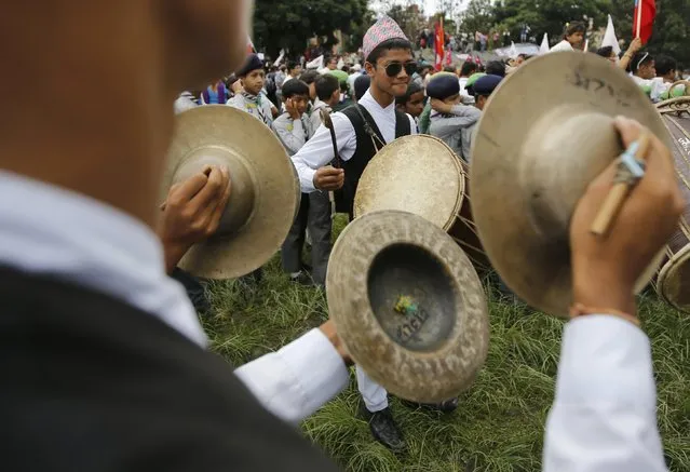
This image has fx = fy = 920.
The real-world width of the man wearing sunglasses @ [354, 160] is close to 0.5 meters.
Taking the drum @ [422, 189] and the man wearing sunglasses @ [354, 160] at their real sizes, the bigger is the man wearing sunglasses.
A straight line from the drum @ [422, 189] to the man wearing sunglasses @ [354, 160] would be 0.4 meters long.
